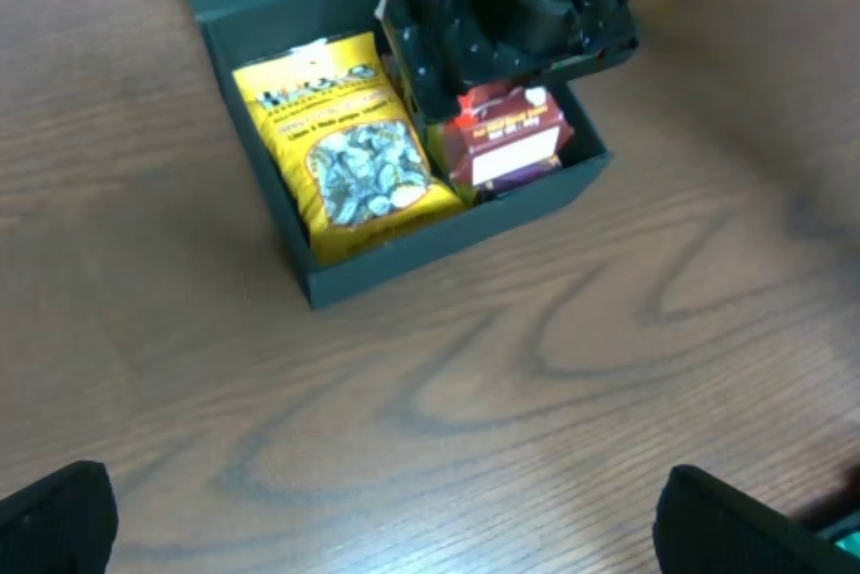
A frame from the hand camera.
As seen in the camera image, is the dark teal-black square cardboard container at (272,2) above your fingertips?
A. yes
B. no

A

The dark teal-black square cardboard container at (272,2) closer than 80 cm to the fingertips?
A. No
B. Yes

B

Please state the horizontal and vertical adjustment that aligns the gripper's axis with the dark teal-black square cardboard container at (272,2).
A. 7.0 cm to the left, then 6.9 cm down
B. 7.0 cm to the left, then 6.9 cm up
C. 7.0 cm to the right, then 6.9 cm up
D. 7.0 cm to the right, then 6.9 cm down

B

